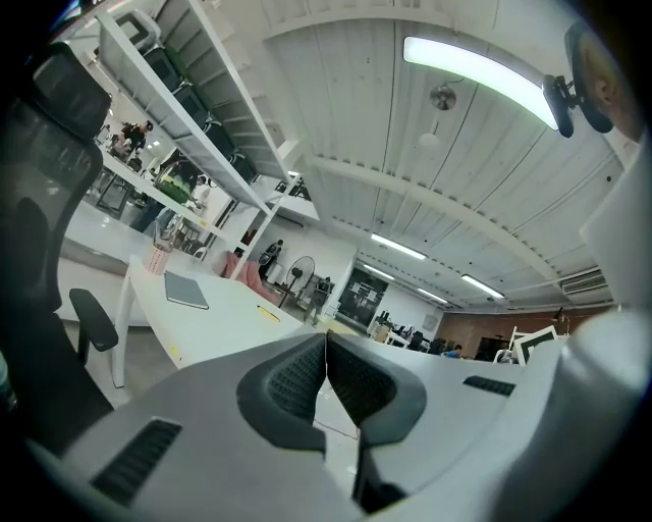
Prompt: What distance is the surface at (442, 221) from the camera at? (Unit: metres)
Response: 2.50 m

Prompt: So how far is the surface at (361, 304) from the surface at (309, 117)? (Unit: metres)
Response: 5.75 m

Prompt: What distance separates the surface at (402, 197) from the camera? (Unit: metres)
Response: 2.55 m

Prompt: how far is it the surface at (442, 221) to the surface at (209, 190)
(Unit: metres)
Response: 5.95 m

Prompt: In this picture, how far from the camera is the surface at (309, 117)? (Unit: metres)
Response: 1.86 m

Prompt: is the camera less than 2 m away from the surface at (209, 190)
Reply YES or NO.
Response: NO

